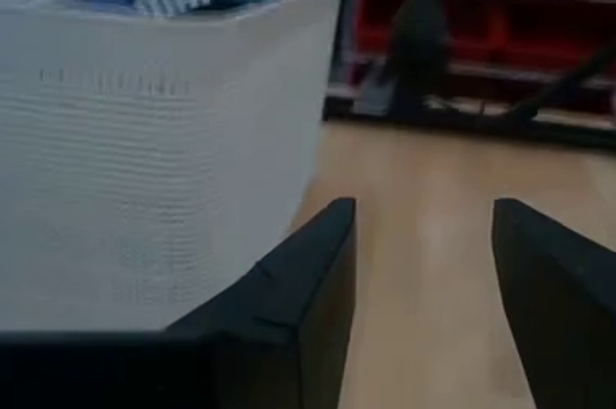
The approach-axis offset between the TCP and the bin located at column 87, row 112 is 0.107 m.
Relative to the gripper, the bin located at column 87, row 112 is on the left.
